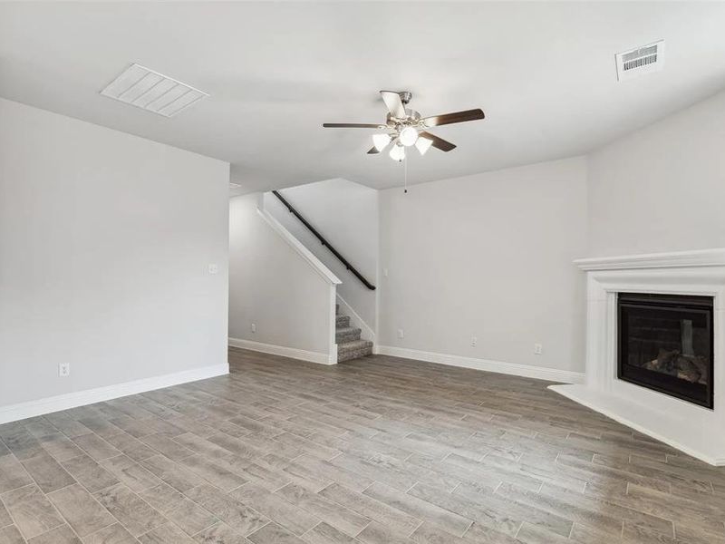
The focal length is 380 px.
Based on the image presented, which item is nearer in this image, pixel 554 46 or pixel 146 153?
pixel 554 46

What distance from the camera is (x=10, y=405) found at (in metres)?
3.19

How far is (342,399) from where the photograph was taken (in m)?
3.88

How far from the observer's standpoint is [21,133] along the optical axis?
326cm

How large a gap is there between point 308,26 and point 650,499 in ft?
10.8

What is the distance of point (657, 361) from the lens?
3574mm

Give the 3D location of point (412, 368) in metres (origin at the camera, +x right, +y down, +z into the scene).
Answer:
(0.69, 1.32, 5.25)

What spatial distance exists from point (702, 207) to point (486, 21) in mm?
2471

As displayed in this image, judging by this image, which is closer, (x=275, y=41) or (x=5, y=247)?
(x=275, y=41)

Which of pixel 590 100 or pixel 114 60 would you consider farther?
pixel 590 100

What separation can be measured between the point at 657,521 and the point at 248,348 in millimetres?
5624

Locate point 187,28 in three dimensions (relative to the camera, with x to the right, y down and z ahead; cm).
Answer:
(-102, -141, 222)

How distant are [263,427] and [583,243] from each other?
4.00 meters

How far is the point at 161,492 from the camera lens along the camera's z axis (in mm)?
2171

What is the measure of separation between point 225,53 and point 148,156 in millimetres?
2182

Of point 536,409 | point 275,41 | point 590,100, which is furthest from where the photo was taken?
point 536,409

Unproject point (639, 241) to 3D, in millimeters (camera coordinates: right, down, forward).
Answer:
(2706, -296, 3752)

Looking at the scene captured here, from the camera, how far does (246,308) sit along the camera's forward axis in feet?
21.4

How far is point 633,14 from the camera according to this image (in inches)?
81.5

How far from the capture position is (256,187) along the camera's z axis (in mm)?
6092

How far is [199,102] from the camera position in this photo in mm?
3177

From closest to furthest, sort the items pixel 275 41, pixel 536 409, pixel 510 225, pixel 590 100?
pixel 275 41 → pixel 590 100 → pixel 536 409 → pixel 510 225

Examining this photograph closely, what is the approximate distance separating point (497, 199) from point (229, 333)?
4898mm
